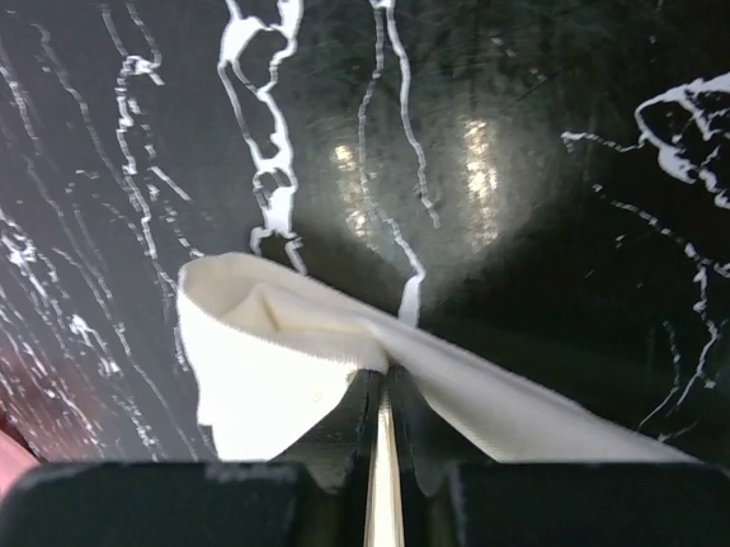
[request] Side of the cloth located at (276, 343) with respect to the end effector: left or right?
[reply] Left.
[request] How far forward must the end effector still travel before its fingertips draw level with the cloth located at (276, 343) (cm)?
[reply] 1.2 centimeters.
